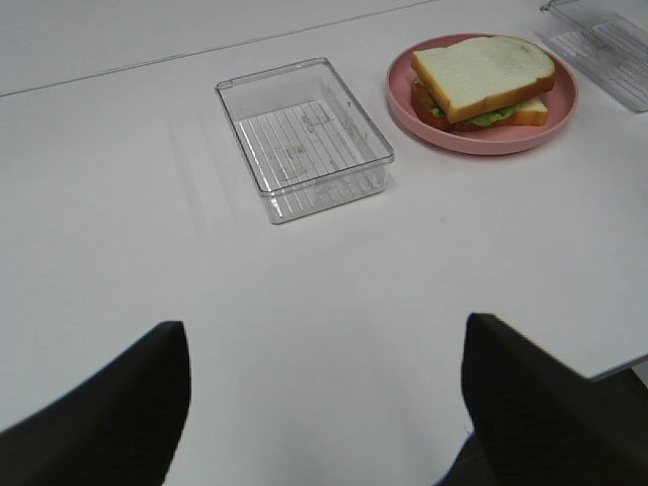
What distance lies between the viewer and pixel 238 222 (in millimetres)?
480

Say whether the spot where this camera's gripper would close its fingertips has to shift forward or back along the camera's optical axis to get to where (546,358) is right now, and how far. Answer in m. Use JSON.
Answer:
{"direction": "back", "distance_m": 0.026}

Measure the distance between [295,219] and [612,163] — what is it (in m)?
0.328

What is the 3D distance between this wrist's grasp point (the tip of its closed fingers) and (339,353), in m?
0.274

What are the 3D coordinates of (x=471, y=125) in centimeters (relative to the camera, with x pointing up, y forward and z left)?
(10.1, 53.0, -15.8)

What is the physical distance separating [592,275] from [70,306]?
1.445 feet

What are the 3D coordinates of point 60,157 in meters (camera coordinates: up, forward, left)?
(0.069, 0.552, 0.287)

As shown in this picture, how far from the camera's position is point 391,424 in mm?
349

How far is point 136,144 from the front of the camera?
563mm

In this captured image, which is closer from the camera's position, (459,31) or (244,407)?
(244,407)

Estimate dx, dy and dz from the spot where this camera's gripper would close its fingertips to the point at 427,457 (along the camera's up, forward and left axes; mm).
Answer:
(-125, 214, -70)

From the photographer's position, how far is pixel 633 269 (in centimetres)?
42.6

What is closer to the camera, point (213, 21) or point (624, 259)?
point (624, 259)

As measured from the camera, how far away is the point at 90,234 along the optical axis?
477 millimetres

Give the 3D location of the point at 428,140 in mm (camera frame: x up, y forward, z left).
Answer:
(86, 533, -114)

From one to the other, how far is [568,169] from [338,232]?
0.246 meters

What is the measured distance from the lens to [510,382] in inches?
3.75

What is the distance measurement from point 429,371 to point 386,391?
0.037m

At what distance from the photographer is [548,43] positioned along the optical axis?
2.183ft

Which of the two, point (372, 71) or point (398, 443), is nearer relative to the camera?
point (398, 443)

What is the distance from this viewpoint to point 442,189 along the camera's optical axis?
49.8 centimetres

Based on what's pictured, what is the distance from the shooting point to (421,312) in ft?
1.335

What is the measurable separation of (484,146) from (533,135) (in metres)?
0.049

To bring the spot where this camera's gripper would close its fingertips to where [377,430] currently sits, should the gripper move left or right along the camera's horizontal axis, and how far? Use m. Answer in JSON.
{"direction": "right", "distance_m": 0.038}

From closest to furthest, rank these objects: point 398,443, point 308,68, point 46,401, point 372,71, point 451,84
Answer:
point 398,443 → point 46,401 → point 451,84 → point 308,68 → point 372,71

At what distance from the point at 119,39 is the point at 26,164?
26.2cm

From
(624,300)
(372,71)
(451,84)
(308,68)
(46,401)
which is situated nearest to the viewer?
(46,401)
